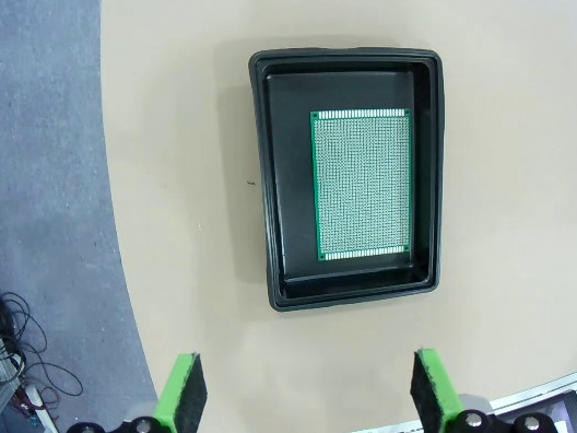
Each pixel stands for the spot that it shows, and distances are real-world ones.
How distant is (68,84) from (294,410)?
1.12 meters

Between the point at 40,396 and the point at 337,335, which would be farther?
the point at 40,396

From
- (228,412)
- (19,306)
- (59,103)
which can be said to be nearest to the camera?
(228,412)

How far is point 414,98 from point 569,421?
71.0cm

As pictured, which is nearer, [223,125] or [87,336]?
[223,125]

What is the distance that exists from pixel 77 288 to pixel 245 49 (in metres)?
1.21

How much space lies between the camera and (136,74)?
0.883 feet

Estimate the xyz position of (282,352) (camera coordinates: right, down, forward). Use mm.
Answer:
(-6, 123, 342)

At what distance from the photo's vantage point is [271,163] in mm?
275

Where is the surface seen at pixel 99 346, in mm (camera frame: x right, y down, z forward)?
(-688, 457, 1261)

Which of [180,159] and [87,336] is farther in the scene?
[87,336]

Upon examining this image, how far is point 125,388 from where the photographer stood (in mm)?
1317

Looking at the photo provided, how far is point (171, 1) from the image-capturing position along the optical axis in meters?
0.26

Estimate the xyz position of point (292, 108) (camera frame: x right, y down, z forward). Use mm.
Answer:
(2, -80, 285)

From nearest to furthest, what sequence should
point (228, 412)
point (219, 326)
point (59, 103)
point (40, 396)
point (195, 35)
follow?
point (195, 35), point (219, 326), point (228, 412), point (59, 103), point (40, 396)

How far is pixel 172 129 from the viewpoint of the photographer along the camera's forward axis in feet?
0.93

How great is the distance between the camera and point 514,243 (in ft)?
1.10

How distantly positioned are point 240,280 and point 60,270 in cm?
113.5

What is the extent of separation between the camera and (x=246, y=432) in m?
0.36

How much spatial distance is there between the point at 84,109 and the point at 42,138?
176 millimetres

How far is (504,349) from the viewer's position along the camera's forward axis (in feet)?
1.22

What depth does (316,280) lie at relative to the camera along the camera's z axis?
318mm

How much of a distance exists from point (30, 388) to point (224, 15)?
1.66 meters
